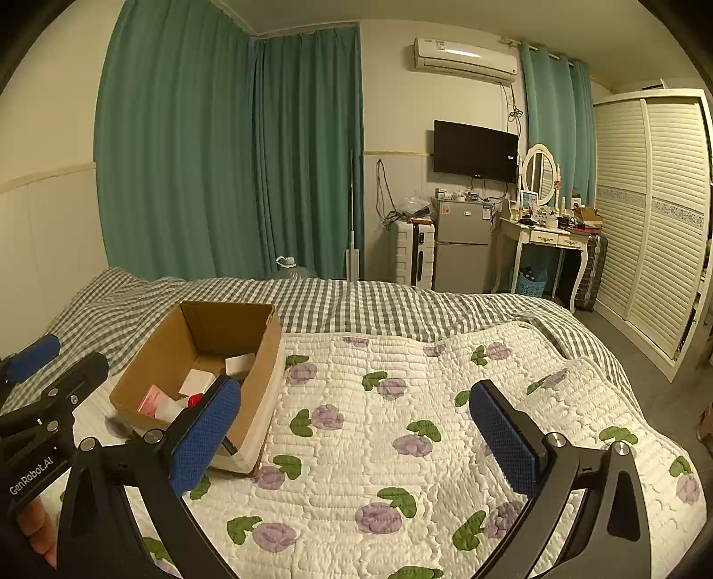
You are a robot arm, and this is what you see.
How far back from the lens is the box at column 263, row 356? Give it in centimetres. 31.6 centimetres.
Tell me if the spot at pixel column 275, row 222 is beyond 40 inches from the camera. Yes.
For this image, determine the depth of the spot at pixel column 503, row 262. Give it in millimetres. 2077 millimetres.
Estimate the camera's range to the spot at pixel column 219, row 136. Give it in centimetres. 144.8 centimetres.
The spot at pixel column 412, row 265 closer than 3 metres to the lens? Yes.
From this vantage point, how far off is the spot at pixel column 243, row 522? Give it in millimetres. 201 millimetres.
